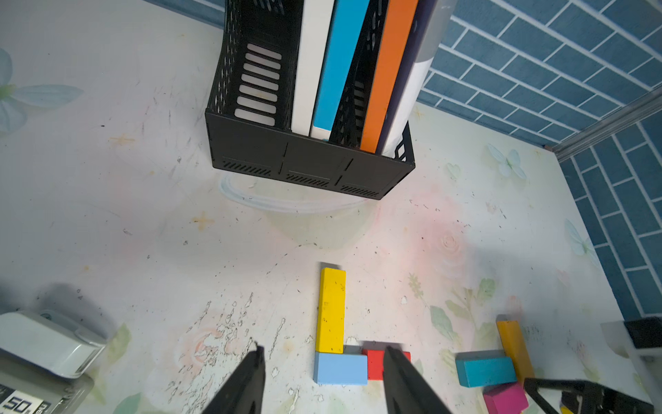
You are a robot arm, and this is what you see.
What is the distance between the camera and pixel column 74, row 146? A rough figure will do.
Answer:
26 cm
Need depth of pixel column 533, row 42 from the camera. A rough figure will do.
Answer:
41 cm
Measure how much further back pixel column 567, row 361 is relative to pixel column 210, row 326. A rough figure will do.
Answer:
15 cm
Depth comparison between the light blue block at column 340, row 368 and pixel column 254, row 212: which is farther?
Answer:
pixel column 254, row 212
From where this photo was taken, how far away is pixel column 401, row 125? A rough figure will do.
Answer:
27 cm
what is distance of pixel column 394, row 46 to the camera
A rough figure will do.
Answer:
20 cm
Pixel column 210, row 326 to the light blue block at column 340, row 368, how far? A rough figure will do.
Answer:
15 cm
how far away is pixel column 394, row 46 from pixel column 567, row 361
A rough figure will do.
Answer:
54 cm
